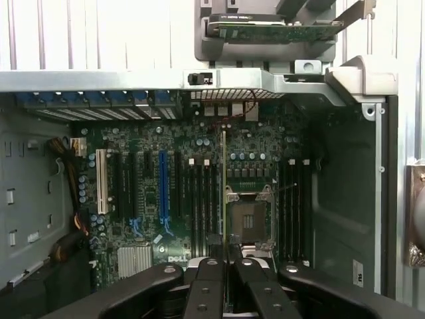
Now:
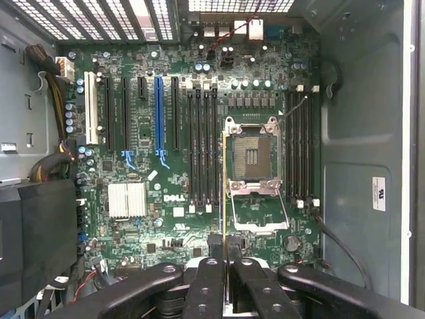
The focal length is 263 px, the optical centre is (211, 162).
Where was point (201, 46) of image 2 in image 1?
[202, 124]
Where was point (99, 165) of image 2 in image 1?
[109, 230]
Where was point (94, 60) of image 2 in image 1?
[104, 137]
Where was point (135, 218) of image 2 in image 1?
hidden
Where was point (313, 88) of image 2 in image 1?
[303, 160]
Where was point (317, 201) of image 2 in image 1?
[307, 262]
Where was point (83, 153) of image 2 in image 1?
[95, 221]
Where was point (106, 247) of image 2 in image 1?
hidden
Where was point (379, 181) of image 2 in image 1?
[358, 266]
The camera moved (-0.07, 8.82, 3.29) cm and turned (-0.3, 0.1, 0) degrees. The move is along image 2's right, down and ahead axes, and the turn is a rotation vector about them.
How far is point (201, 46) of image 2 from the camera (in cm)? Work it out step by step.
Match in image 1: (202, 124)
Lens distortion: small
Without the rotation = (202, 124) rotated by (0.3, -0.1, 0) degrees = (202, 123)
Parallax in y = 123 - 46 = 77 px
Pixels from centre = 123 - 162 = -39 px
Depth = (focal length × move down - pixels from centre × move ahead) / parallax = (263 × 8.82 - (-39) × 3.29) / 77 = (2319.66 - (-128.31)) / 77 = 2447.97 / 77 = 31.8 cm
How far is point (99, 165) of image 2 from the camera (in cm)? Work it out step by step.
Match in image 1: (109, 230)
Lens distortion: small
Without the rotation = (109, 230) rotated by (0.3, -0.1, 0) degrees = (109, 229)
Parallax in y = 229 - 165 = 64 px
Pixels from centre = 229 - 162 = 67 px
Depth = (focal length × move down - pixels from centre × move ahead) / parallax = (263 × 8.82 - 67 × 3.29) / 64 = (2319.66 - 220.43) / 64 = 2099.23 / 64 = 32.8 cm
